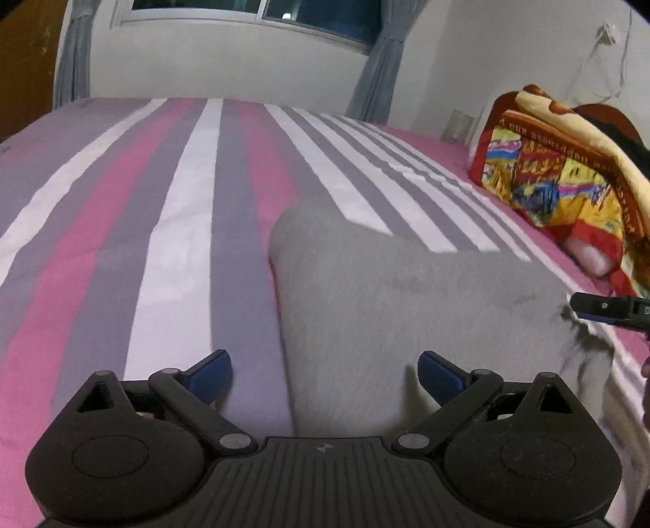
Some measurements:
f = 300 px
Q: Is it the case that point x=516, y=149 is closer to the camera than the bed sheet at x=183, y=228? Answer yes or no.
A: no
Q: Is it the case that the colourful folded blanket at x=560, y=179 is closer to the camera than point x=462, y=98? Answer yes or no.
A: yes
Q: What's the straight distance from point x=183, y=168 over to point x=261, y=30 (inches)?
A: 60.9
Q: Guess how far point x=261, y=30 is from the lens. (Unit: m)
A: 1.230
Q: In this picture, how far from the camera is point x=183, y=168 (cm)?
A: 34.5
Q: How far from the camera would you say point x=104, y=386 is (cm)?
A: 7.4
